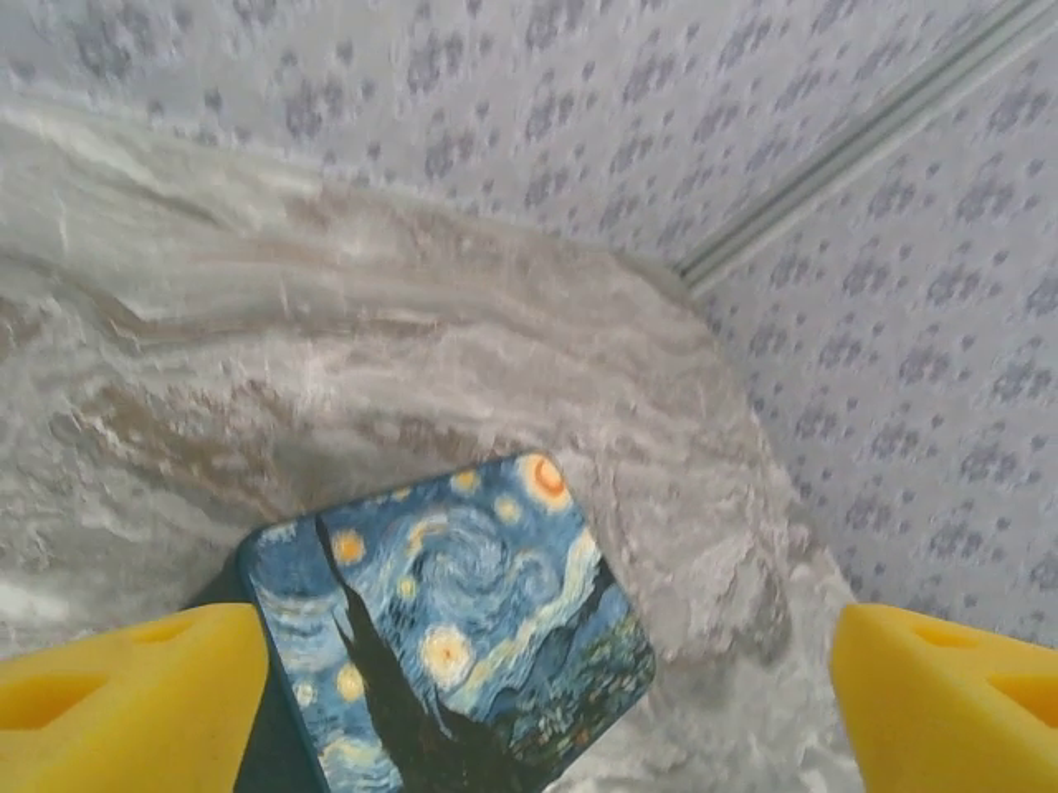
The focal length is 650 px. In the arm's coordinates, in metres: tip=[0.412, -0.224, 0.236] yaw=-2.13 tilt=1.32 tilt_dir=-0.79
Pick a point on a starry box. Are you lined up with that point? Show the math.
Starry box: at (447, 636)
Where the gripper would land if lowered straight down: below the image
Error right in the image ~ 0.077 m
Error up in the image ~ 0.068 m
Image right, in the arm's axes = (cos(yaw), sin(yaw)) = (cos(-2.13), sin(-2.13)) = (-0.531, -0.848)
Image up, in the arm's axes = (-sin(yaw), cos(yaw)) = (0.848, -0.531)
Move = error right * image right + error up * image up = 0.077 * (-0.531, -0.848) + 0.068 * (0.848, -0.531) = (0.017, -0.101) m
New position = tip + move = (0.412, -0.224) + (0.017, -0.101) = (0.429, -0.325) m
Distance to move = sqrt(0.017**2 + (-0.101)**2) = 0.102 m
Lined up (within 0.02 m)? 0.102 >= 0.02, so no
